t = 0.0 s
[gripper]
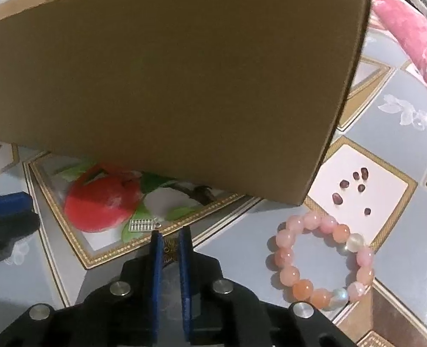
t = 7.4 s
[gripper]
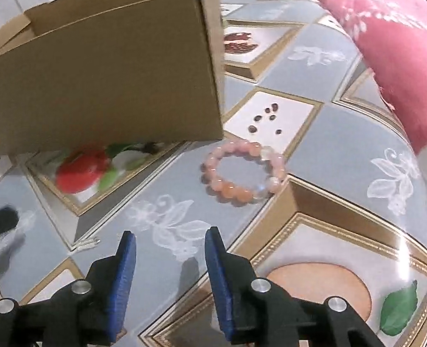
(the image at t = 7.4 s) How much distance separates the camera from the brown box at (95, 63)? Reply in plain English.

The picture puts the brown box at (95, 63) at a depth of 5.5 in.

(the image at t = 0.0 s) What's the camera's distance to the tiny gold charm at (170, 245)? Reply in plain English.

From where the picture was taken, the tiny gold charm at (170, 245) is about 5.1 in away.

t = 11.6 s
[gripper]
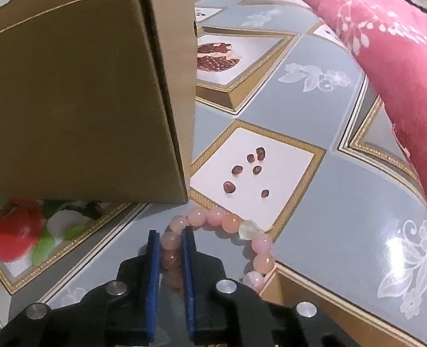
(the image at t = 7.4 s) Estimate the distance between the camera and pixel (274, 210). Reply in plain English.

Pixel (274, 210) sits 6.2 in from the camera.

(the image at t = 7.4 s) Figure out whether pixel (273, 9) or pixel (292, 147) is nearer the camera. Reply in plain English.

Of the two, pixel (292, 147) and pixel (273, 9), the one nearest the camera is pixel (292, 147).

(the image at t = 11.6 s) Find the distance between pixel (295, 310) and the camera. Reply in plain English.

The estimated depth of pixel (295, 310) from the camera is 2.8 in.

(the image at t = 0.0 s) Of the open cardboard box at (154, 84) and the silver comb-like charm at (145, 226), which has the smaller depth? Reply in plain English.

Looking at the open cardboard box at (154, 84) and the silver comb-like charm at (145, 226), the camera sits closer to the open cardboard box.

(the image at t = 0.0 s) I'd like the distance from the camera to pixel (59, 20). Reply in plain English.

Measured from the camera, pixel (59, 20) is 3.0 in away.

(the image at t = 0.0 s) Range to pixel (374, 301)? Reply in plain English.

The range from the camera to pixel (374, 301) is 4.0 in.

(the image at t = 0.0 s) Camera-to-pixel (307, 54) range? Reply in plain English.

Pixel (307, 54) sits 2.9 in from the camera.

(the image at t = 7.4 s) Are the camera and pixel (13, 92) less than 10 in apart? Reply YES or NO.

YES

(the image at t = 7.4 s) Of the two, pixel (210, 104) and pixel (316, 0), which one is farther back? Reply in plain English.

Depth comparison of pixel (210, 104) and pixel (316, 0): the farther is pixel (316, 0).

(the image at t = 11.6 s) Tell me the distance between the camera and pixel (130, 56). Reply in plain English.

The depth of pixel (130, 56) is 2.8 in.

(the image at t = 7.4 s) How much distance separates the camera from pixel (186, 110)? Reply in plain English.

The estimated depth of pixel (186, 110) from the camera is 6.9 in.

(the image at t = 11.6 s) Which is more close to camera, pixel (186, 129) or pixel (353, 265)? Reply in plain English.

Between pixel (186, 129) and pixel (353, 265), the one more in the foreground is pixel (353, 265).

